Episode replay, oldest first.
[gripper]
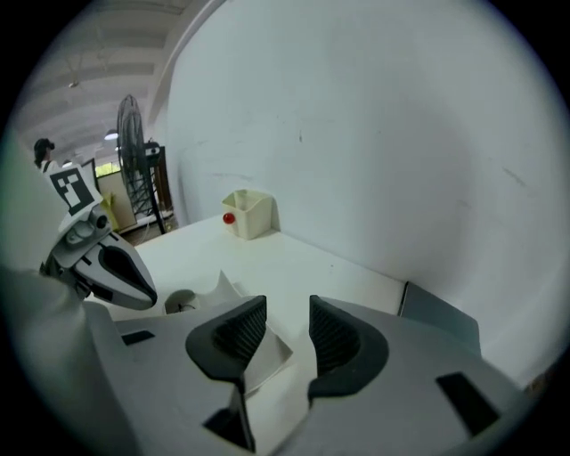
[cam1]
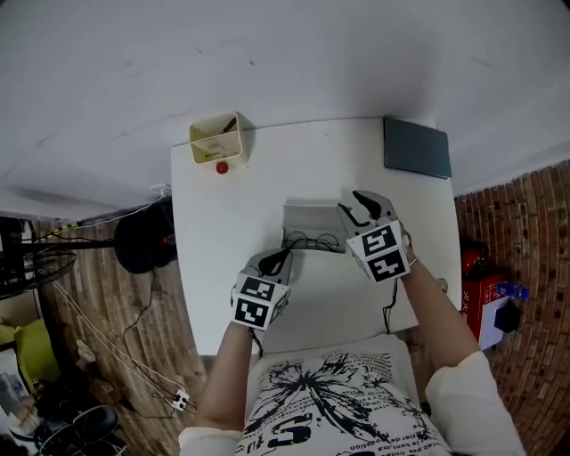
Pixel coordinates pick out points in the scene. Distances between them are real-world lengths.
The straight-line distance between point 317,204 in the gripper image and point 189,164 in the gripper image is 82 cm.
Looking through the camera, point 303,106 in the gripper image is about 25 cm away.
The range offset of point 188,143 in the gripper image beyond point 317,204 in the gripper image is 30 cm.
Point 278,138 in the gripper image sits 32 cm from the camera.
